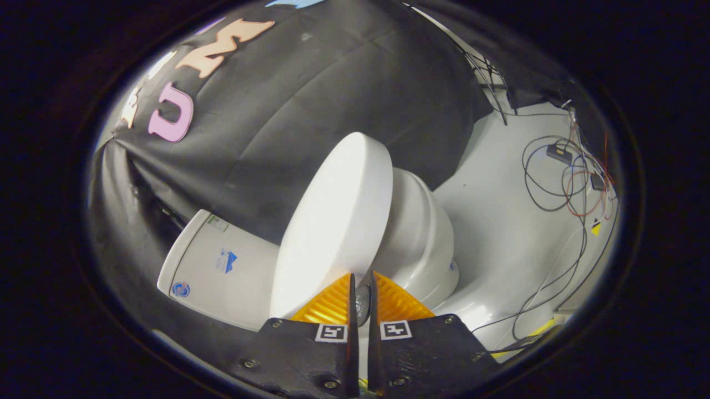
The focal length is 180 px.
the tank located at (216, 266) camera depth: 332 mm.
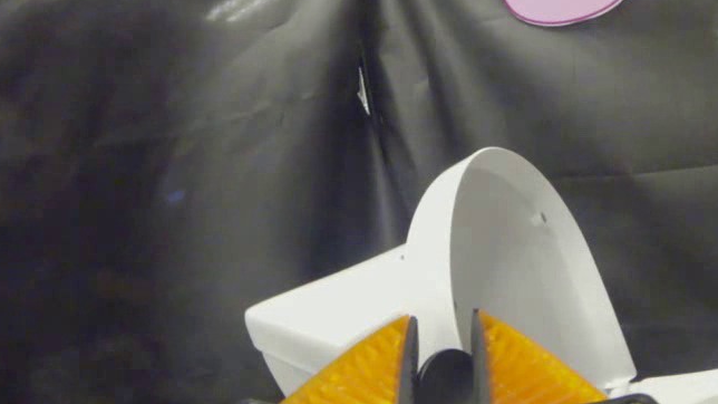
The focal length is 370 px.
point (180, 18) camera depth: 496 mm.
